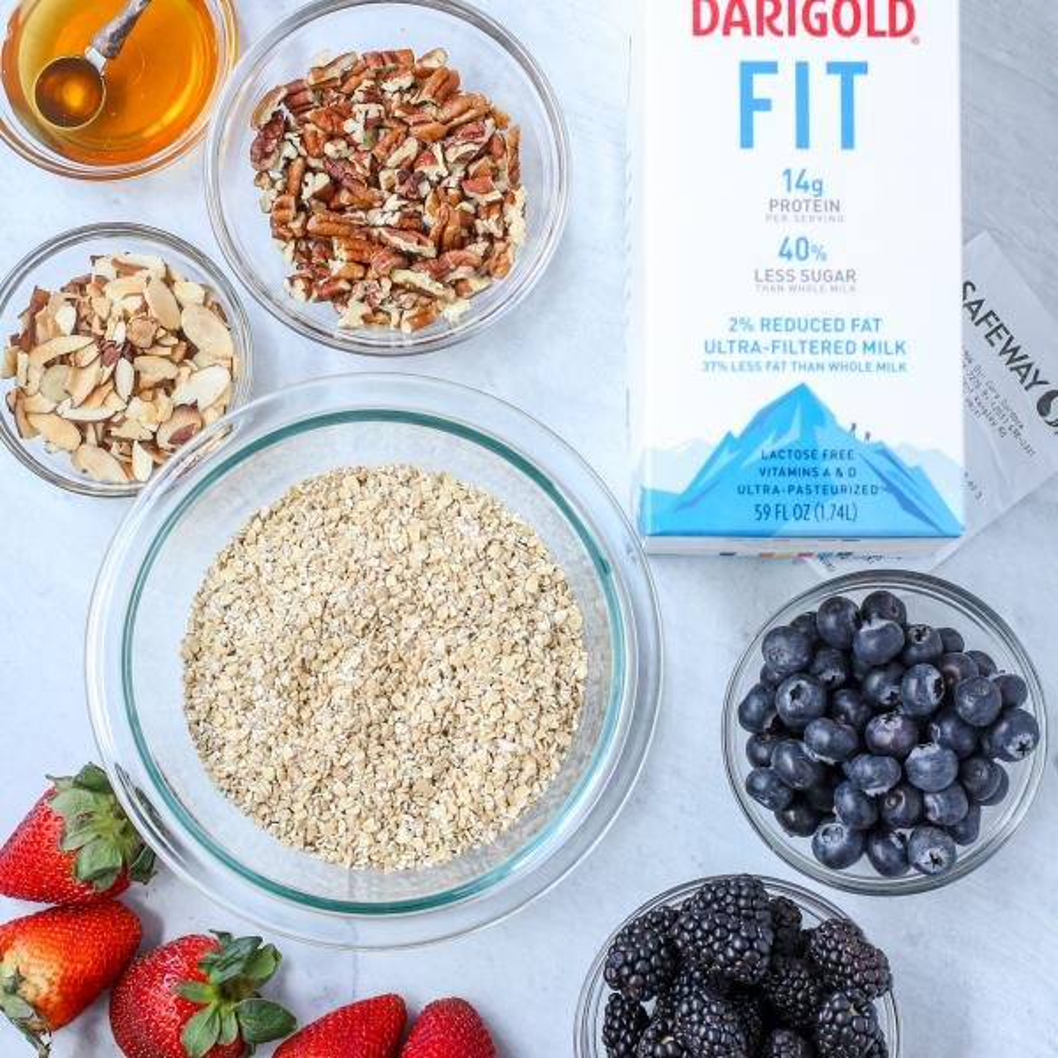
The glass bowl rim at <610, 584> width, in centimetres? about 19.2 cm
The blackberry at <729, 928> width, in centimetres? about 3.0 cm
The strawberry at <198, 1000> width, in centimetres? about 4.1 cm
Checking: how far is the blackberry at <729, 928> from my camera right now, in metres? about 0.709 m
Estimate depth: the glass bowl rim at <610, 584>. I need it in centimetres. about 76.3 cm
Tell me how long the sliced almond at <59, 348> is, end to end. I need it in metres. about 0.023 m
